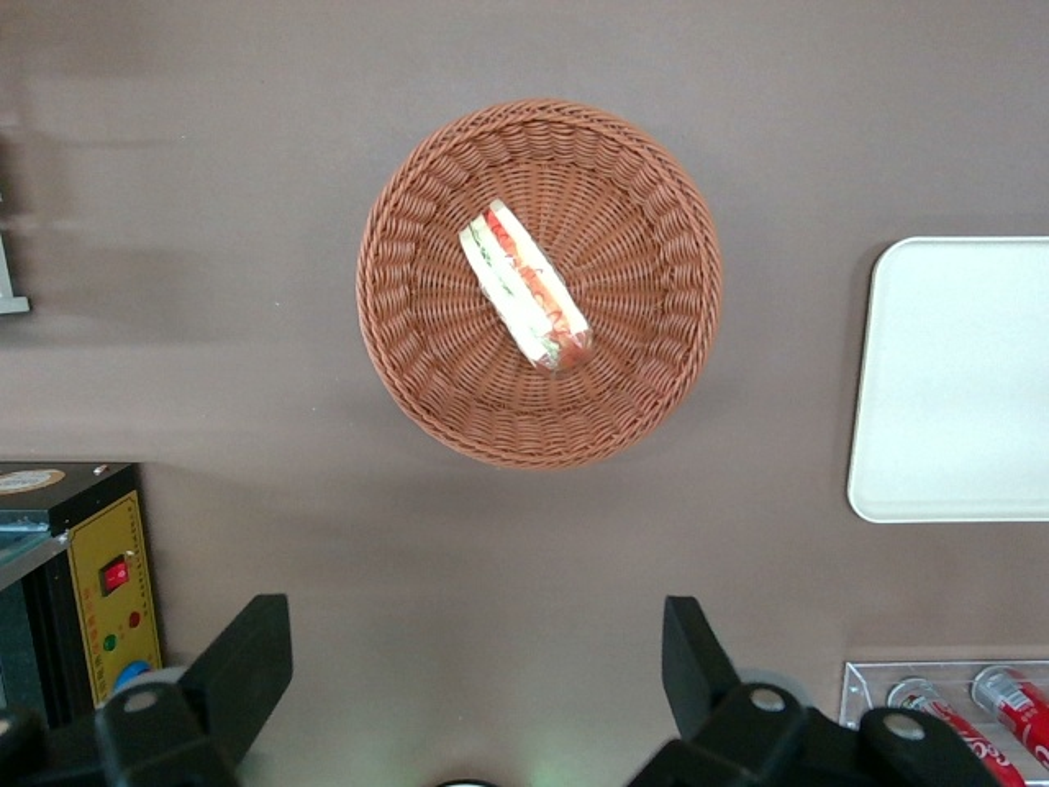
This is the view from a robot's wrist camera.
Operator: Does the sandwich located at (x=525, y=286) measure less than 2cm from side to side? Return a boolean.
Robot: false
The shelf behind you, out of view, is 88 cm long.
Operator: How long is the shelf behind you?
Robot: 88 cm
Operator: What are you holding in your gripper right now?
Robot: Nothing, as far as I can see.
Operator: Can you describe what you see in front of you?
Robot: I see a grey-brown surface with a round wicker basket on it, and a wrapped sandwich lies in the basket. To the right are a pale, rounded rectangular tray and a clear container with red drink cans, while a black machine with a yellow control panel sits at the left. My two dark gripper fingers show along the bottom of the view.
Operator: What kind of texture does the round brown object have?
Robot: It has a woven wicker texture with strands radiating out from the centre.
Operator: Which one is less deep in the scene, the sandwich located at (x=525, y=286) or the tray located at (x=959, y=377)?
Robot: the sandwich
